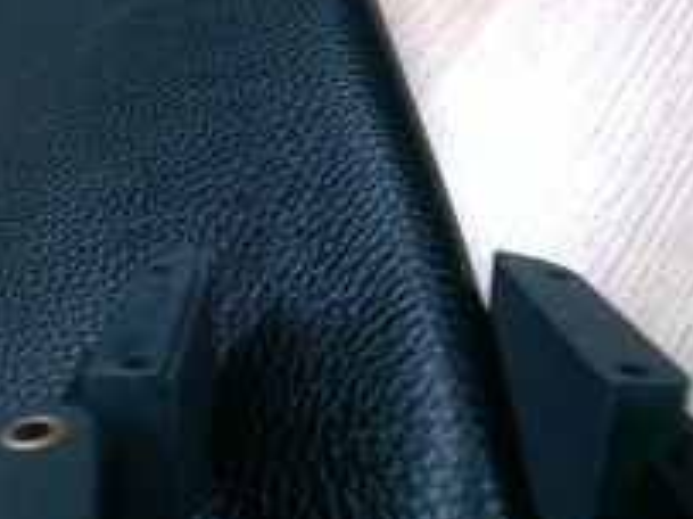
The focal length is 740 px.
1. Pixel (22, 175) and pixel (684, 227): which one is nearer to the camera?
Pixel (684, 227)
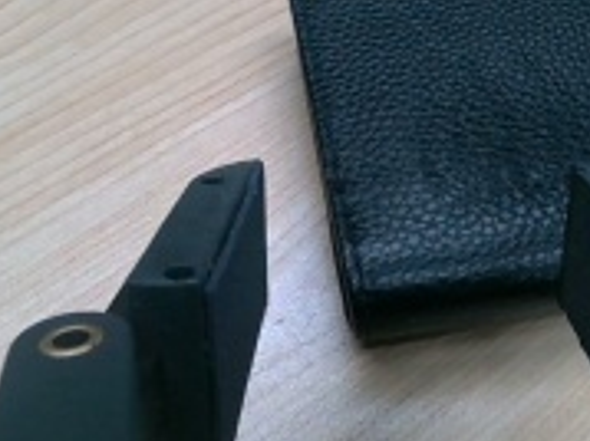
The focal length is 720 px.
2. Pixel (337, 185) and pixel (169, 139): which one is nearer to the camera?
Pixel (337, 185)
